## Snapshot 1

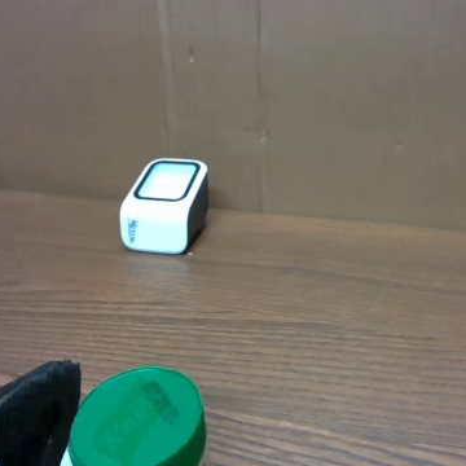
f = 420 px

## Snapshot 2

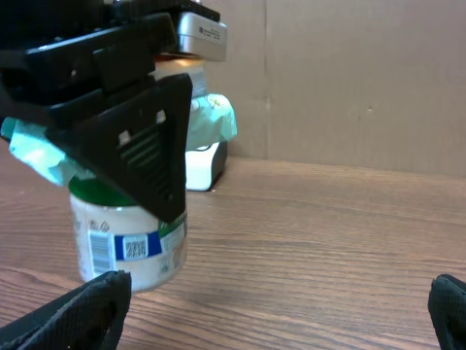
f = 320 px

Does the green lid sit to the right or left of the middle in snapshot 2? Left.
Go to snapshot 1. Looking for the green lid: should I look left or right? Left.
